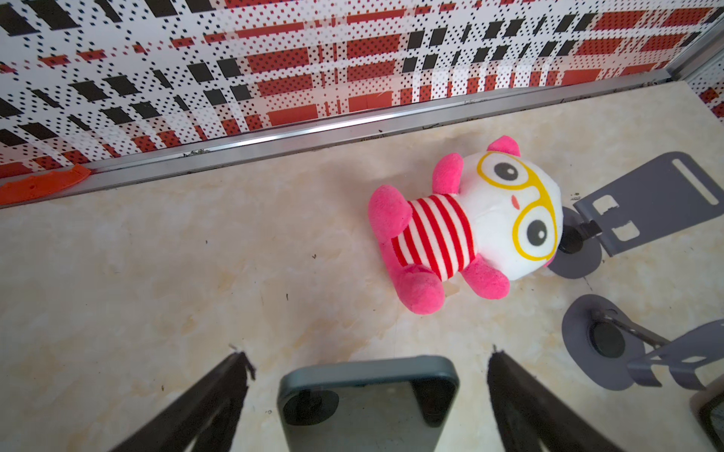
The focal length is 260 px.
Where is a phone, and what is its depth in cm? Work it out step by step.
Location: (368, 399)
Edges: (276, 403), (452, 403)
Span in pixels = 452 - 276 = 176 px
Physical span ≈ 7.0 cm
Depth = focal length * physical span / span in pixels = 260 * 7.0 / 176 = 10.3 cm
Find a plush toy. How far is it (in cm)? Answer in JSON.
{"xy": [466, 227], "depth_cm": 22.9}
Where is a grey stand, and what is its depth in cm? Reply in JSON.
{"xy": [658, 200], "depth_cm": 22.1}
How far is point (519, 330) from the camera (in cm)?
26.9
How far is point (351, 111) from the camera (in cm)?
38.7
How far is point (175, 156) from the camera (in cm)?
34.2
